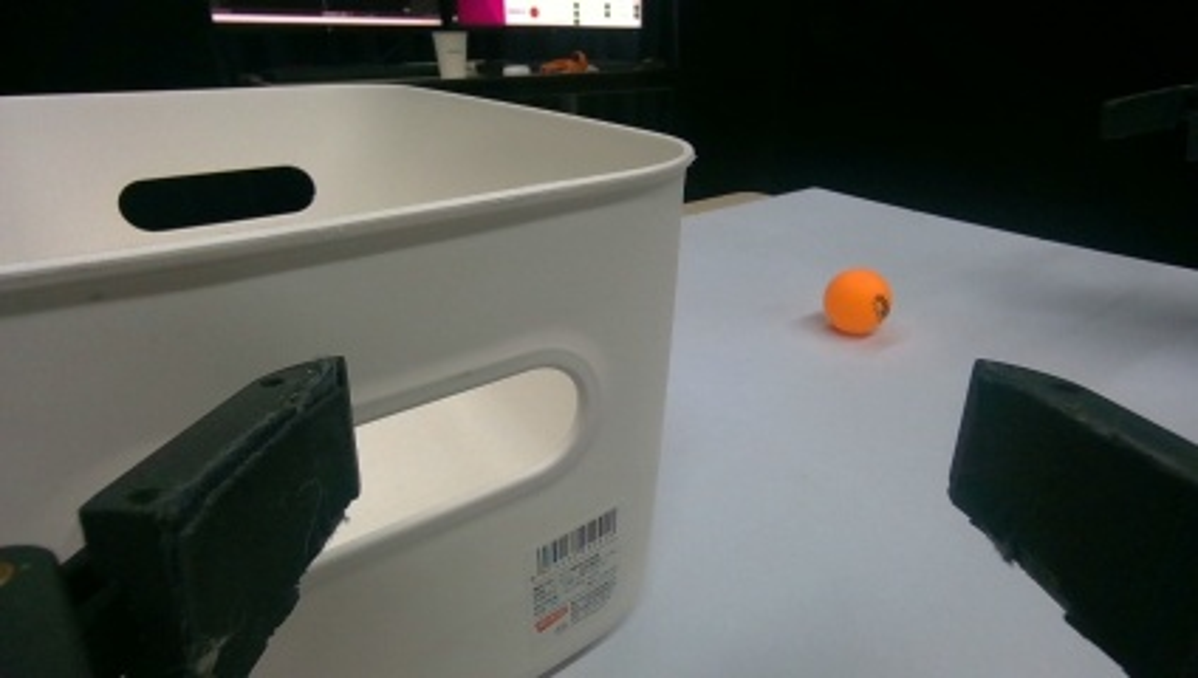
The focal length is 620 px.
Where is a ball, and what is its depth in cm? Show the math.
Location: (854, 300)
Endpoints: (857, 269), (857, 337)
Size in the image = 337 - 269 = 68 px
True size: about 4.3 cm
Depth = focal length * true size / size in the image = 620 * 4.3 / 68 = 39.2 cm
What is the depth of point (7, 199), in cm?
25.8
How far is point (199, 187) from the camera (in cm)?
98.6
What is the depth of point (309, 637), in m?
0.128
